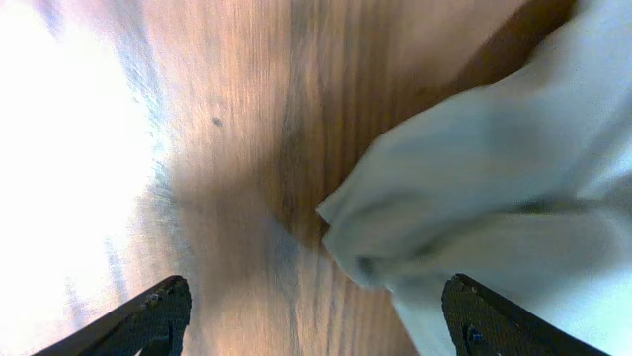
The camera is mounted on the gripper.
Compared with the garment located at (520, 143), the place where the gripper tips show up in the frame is lower.
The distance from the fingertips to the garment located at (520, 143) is 10.1 cm.
